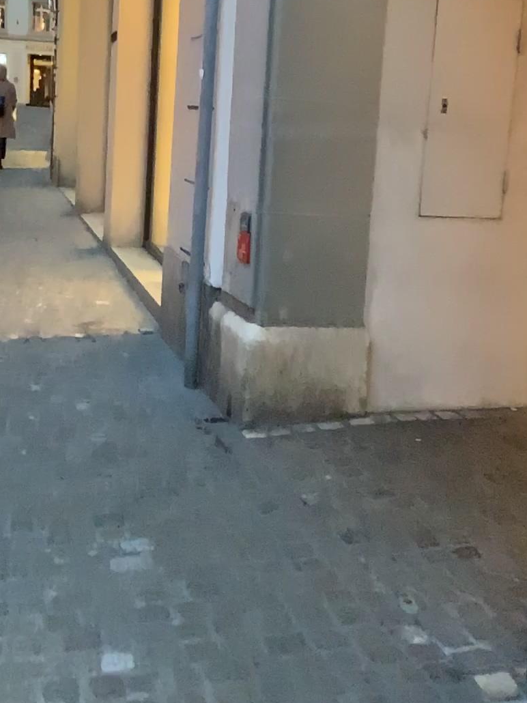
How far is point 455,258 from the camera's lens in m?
4.45

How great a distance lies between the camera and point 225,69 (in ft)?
14.6

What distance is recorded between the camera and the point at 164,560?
10.1 ft

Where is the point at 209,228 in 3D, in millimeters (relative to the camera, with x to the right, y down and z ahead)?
(-235, -542, 4742)

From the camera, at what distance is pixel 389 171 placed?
4.24 m

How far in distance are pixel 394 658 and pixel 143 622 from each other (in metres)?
0.61

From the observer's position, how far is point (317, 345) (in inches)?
169

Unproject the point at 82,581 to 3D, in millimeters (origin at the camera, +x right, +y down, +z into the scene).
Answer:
(-479, 602, 2933)

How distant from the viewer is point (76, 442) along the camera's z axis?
4.03 m

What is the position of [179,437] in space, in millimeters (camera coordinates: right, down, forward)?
(-316, 321, 4125)

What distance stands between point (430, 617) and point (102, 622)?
0.82 meters

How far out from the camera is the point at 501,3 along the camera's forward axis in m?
4.27

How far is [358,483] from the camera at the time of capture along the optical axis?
3719mm

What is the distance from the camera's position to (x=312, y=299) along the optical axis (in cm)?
429
